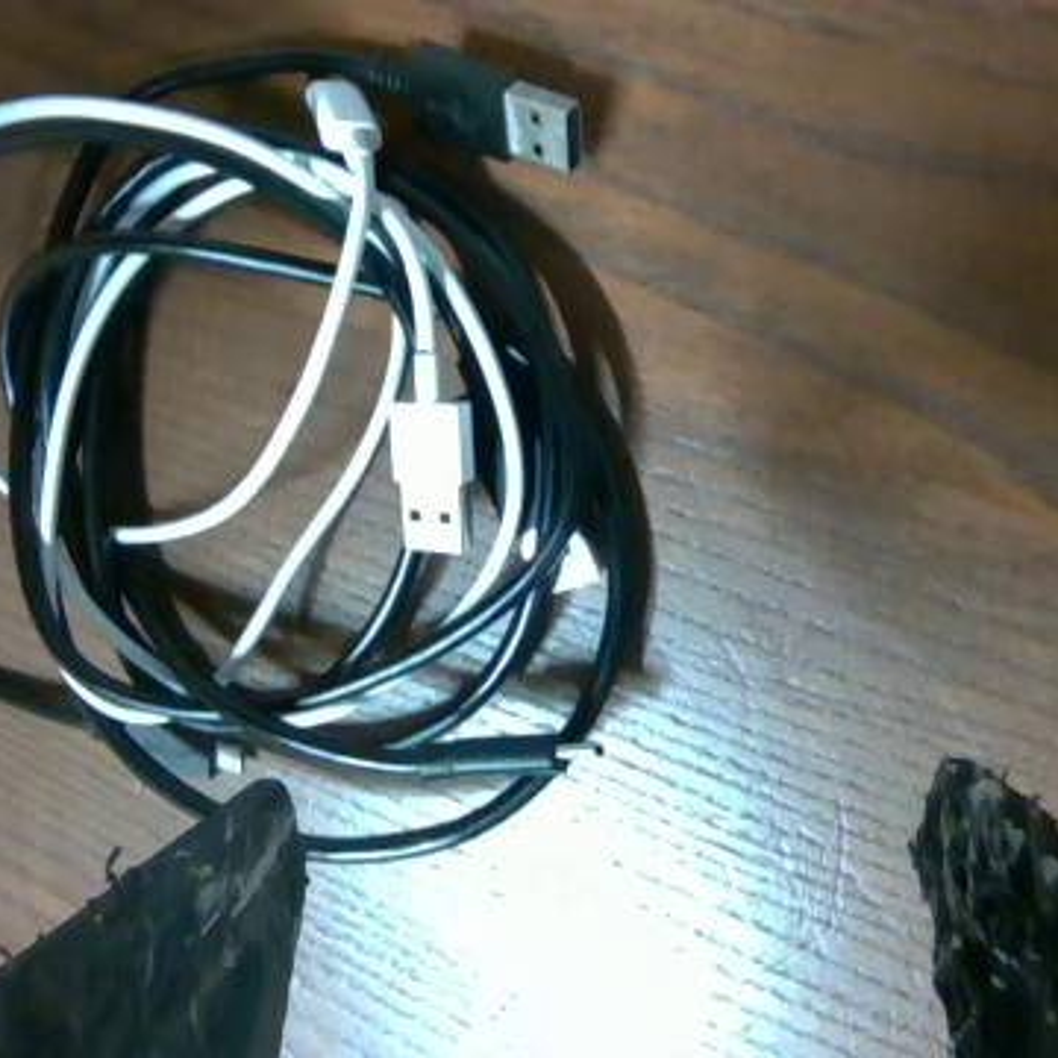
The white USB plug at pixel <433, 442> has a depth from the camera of 16.0 cm.
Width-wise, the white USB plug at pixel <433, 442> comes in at 1.3 cm.
